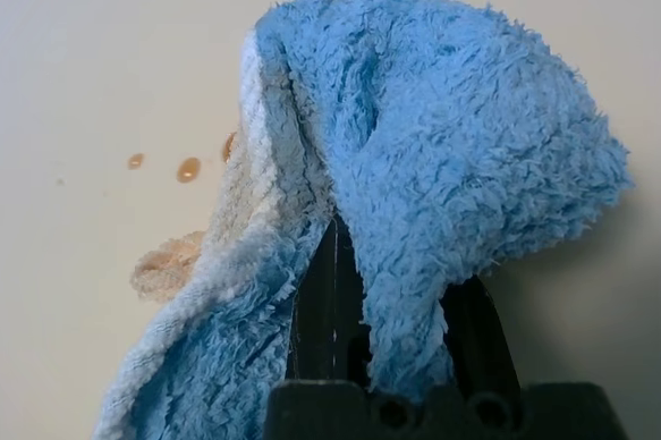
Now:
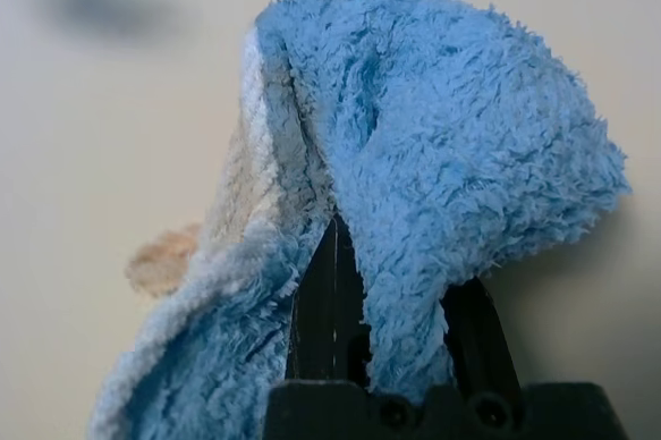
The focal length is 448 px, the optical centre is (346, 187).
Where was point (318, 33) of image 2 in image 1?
moved
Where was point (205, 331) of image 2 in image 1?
moved
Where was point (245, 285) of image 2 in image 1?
moved
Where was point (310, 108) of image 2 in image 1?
moved
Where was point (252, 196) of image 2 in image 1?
moved
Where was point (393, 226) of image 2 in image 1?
moved
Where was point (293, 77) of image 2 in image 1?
moved
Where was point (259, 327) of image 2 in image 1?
moved
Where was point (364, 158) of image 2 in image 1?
moved
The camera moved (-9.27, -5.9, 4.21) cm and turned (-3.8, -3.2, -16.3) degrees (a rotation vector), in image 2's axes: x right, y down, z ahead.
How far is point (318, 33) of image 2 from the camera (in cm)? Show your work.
Same point in image 1: it moved, so can't triangulate
Depth by eye ≈ 10.9 cm
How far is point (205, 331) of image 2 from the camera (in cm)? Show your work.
Same point in image 1: it moved, so can't triangulate
Depth by eye ≈ 9.3 cm
